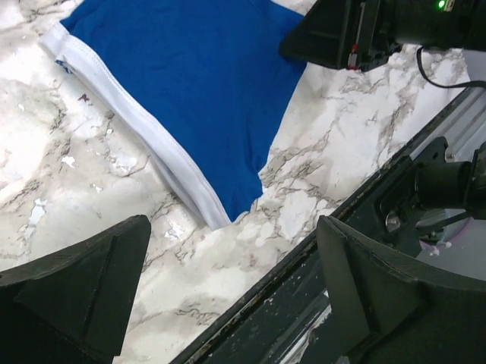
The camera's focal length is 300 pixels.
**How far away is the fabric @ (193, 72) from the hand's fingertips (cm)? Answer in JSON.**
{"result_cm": 15.8}

